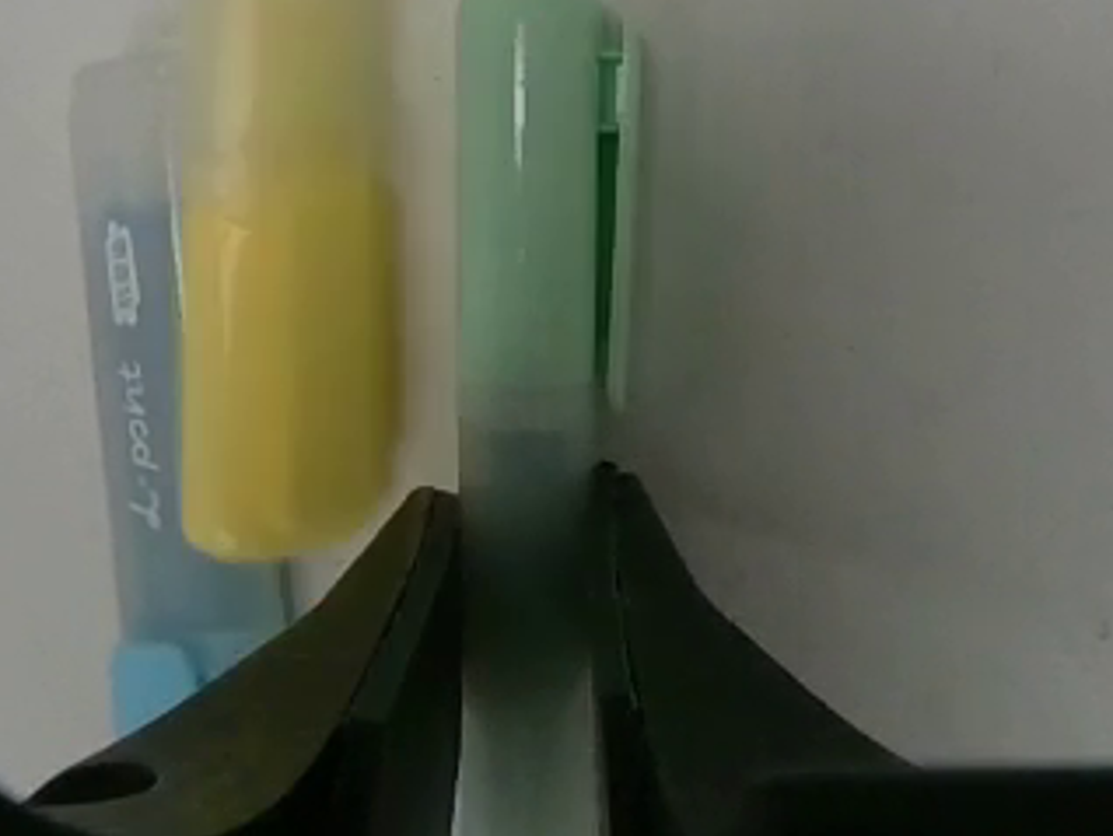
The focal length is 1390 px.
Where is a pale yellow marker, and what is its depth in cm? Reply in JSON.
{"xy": [288, 197], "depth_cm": 15.3}
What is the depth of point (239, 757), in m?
0.08
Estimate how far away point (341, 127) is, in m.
0.16
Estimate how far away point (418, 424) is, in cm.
16.7
